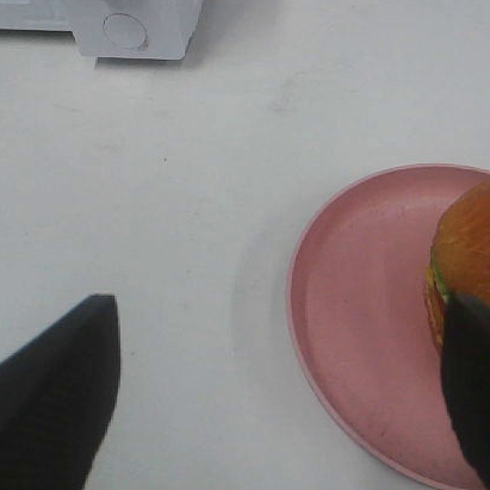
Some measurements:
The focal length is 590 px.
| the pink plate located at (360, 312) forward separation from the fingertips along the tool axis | 21.5 centimetres |
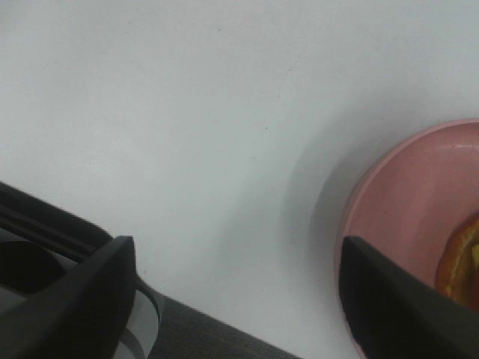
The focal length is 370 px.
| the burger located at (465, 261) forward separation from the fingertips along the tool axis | 10.6 centimetres |
